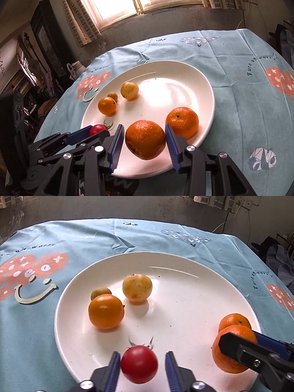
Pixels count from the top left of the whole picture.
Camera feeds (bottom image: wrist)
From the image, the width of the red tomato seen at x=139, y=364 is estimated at 2.8 cm.
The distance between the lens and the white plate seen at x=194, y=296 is 23.4 cm.
